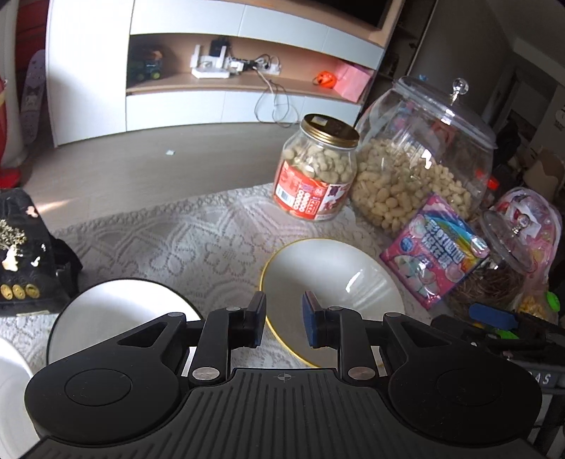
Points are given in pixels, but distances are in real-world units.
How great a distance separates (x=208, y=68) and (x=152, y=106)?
0.49 m

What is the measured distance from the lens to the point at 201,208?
0.37 metres

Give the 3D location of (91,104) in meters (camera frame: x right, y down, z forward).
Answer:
(-0.989, -0.662, 0.974)

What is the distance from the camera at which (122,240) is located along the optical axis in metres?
0.30

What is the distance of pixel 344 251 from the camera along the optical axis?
295 mm

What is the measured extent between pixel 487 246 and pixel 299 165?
11.45 inches

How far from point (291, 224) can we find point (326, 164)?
105 mm

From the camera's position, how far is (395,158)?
0.38m

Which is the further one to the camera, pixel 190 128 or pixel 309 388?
pixel 190 128

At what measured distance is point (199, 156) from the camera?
1.22 m

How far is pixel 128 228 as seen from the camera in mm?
312

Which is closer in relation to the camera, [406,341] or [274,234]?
[406,341]

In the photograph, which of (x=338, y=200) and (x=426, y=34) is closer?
(x=338, y=200)

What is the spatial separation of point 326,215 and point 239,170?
89.8 centimetres

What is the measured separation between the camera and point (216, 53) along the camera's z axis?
1.39 meters

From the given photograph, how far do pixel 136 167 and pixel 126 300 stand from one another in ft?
3.51

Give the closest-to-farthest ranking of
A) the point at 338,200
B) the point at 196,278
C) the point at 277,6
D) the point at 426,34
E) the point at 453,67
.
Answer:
the point at 196,278 < the point at 338,200 < the point at 277,6 < the point at 426,34 < the point at 453,67

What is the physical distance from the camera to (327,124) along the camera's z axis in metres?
0.36

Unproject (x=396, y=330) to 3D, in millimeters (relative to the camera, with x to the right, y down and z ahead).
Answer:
(39, 34, 82)

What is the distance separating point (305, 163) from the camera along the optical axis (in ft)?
1.19

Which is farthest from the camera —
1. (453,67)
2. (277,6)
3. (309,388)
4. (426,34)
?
(453,67)

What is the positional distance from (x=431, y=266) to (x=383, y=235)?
4.45 inches

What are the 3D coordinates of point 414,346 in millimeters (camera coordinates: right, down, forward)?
(40, 35, 69)
